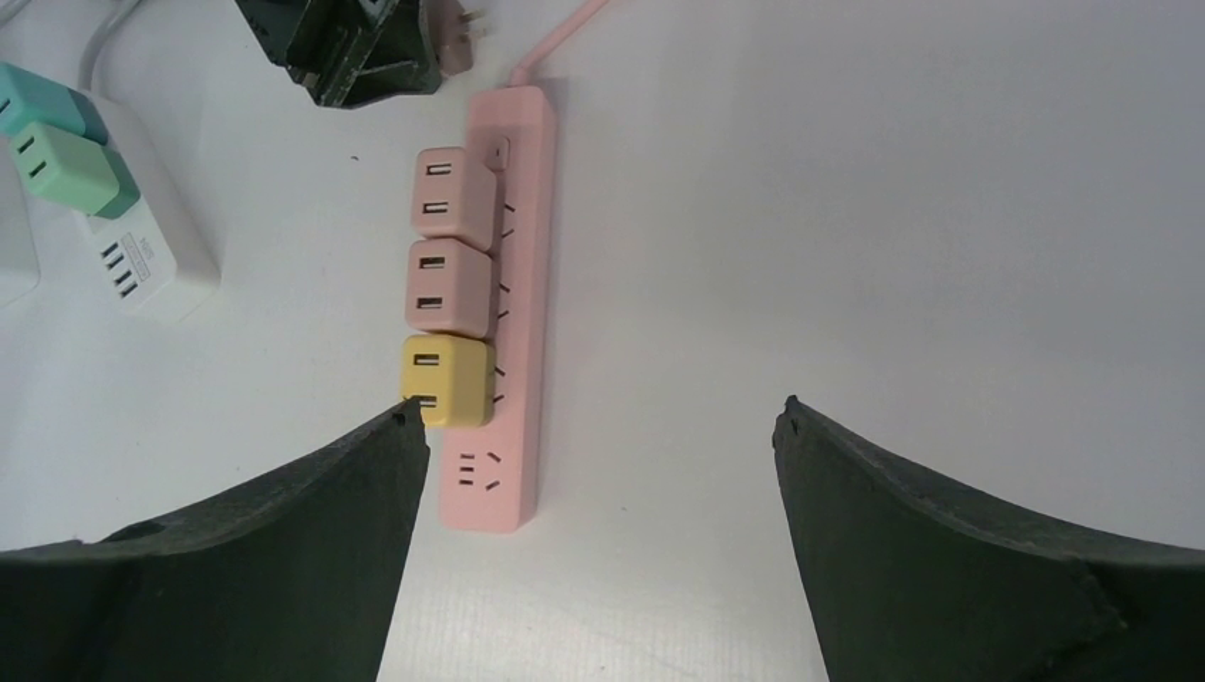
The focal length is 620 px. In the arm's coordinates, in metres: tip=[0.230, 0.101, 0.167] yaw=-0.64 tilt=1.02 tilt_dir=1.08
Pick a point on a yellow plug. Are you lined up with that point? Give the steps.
Yellow plug: pixel (445, 361)
Going straight down, the gripper lands at: (680, 410)
Gap right in the image: about -0.091 m
Gap up in the image: about 0.021 m
Image right, in the arm's axes = (cos(yaw), sin(yaw)) = (cos(-0.64), sin(-0.64)) = (0.802, -0.597)
Image up, in the arm's axes = (-sin(yaw), cos(yaw)) = (0.597, 0.802)
Move = gap right * image right + gap up * image up = -0.091 * (0.802, -0.597) + 0.021 * (0.597, 0.802) = (-0.060, 0.071) m
Goal = tip + move = (0.230, 0.101) + (-0.060, 0.071) = (0.170, 0.172) m
Distance to move = sqrt((-0.060)^2 + 0.071^2) = 0.093 m
Lined up (within 0.02 m)? 0.093 >= 0.02, so no
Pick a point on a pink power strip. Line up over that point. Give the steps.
Pink power strip: pixel (490, 453)
Going straight down, the gripper lands at: (680, 410)
Gap right in the image: about -0.089 m
Gap up in the image: about -0.020 m
Image right, in the arm's axes = (cos(yaw), sin(yaw)) = (cos(-0.64), sin(-0.64)) = (0.802, -0.597)
Image up, in the arm's axes = (-sin(yaw), cos(yaw)) = (0.597, 0.802)
Move = gap right * image right + gap up * image up = -0.089 * (0.802, -0.597) + (-0.020) * (0.597, 0.802) = (-0.083, 0.037) m
Goal = tip + move = (0.230, 0.101) + (-0.083, 0.037) = (0.147, 0.138) m
Distance to move = sqrt((-0.083)^2 + 0.037^2) = 0.091 m
Lined up before the move (within 0.02 m)? 0.091 >= 0.02, so no
